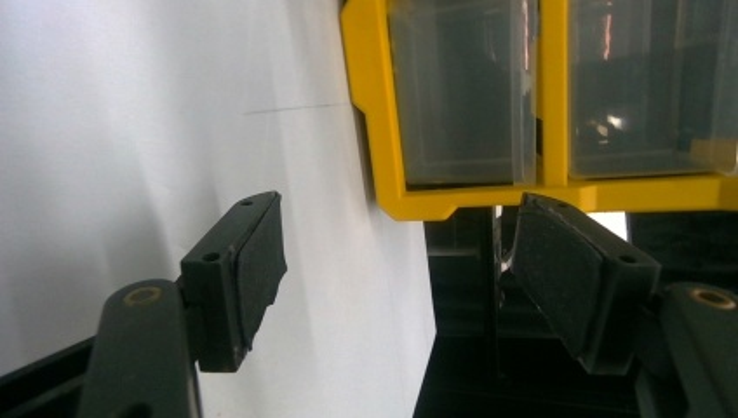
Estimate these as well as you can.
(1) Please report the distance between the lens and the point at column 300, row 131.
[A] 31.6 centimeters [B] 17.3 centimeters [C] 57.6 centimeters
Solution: B
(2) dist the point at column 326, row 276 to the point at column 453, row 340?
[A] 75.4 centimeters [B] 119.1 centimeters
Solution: B
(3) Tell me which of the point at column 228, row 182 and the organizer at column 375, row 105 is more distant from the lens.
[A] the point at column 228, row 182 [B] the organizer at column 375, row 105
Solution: B
